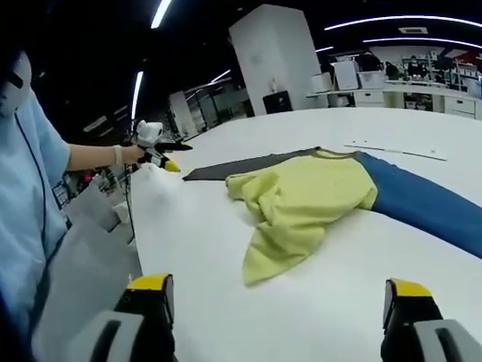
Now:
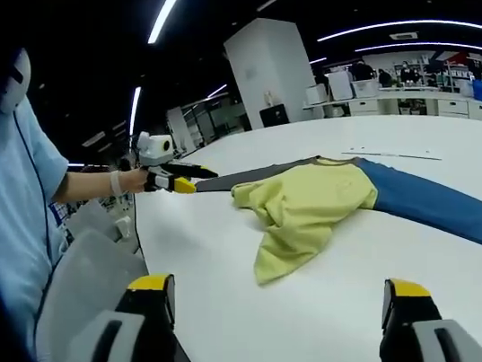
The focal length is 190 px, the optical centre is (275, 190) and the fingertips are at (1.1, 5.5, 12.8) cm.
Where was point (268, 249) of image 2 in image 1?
[258, 247]
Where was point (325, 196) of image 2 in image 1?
[321, 192]
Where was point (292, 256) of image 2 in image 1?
[281, 257]
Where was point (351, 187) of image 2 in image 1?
[350, 184]
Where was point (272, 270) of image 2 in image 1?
[259, 270]
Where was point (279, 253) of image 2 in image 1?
[269, 253]
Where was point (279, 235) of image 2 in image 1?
[270, 234]
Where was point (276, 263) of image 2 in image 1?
[265, 263]
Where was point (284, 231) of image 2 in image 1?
[275, 230]
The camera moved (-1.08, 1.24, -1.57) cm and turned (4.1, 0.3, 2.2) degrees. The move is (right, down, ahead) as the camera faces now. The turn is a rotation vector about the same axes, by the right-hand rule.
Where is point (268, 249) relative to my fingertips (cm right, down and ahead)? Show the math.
In image 1: (258, 247)
Lens distortion: small
With the camera's turn undone = (258, 247) rotated by (-4.1, -0.3, -2.2) degrees = (259, 263)
Disparity in y = 263 - 249 = 14 px
Pixels from centre = 263 - 190 = 73 px
Depth = (focal length * move down - pixels from centre * move ahead) / disparity = (190 * 1.24 - 73 * (-1.57)) / 14 = (235.6 - (-114.61)) / 14 = 350.21 / 14 = 25.0 cm
Right of the camera ~ -0.9 cm
Down from the camera ~ 8.1 cm
From the fingertips = (right, down, depth) - fingertips = (-0.9, 8.1, 25.0) - (1.1, 5.5, 12.8) = (-2.0, 2.6, 12.2) cm
Is that point where the fingertips would close? no
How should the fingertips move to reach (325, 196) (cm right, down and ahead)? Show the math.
In image 1: (321, 192)
Lens distortion: small
With the camera's turn undone = (321, 192) rotated by (-4.1, -0.3, -2.2) degrees = (320, 204)
Disparity in y = 204 - 196 = 8 px, too small to triangulate
Depth ~ 33.1 cm
Right of the camera ~ 8.9 cm
Down from the camera ~ 1.0 cm
From the fingertips = (right, down, depth) - fingertips = (8.9, 1.0, 33.1) - (1.1, 5.5, 12.8) = (7.8, -4.5, 20.3) cm
Is that point where the fingertips would close? no
